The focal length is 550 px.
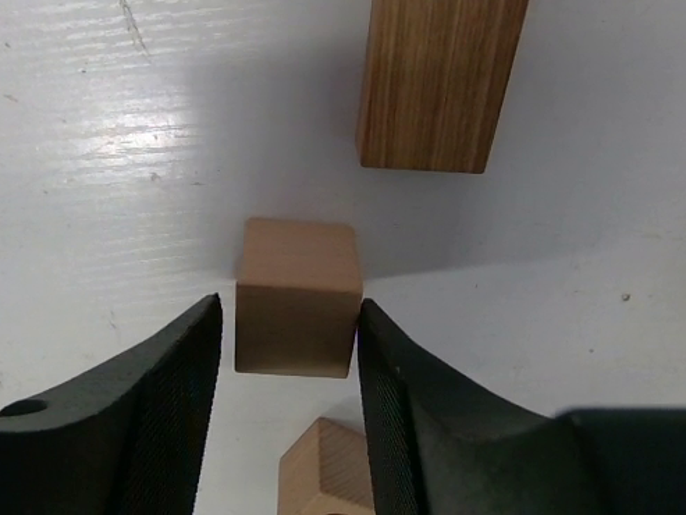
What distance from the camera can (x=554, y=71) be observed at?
0.430 ft

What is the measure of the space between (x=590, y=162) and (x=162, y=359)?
117mm

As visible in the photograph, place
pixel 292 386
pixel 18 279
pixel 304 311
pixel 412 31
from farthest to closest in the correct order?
1. pixel 292 386
2. pixel 18 279
3. pixel 304 311
4. pixel 412 31

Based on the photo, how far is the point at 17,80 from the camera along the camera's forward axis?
0.403 ft

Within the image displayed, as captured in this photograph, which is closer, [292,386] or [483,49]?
[483,49]

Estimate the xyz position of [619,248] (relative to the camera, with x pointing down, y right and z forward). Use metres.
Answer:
(-0.003, 0.080, 0.162)

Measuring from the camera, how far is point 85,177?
0.138 metres

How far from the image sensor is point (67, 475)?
55 millimetres

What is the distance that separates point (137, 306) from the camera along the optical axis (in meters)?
0.164

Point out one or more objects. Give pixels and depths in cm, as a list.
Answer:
- small tan cube [298,267]: 13.4 cm
- brown cuboid [451,28]: 11.0 cm

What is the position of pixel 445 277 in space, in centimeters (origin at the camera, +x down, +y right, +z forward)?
(0.6, 3.0, 16.4)

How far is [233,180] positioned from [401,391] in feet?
0.258

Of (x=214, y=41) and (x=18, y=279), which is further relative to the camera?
(x=18, y=279)

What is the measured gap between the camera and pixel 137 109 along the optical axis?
0.129m

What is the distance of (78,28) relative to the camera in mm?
118

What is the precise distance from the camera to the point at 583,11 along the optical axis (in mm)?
124

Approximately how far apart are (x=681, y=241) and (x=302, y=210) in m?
0.109

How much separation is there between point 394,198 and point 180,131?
5.9 cm
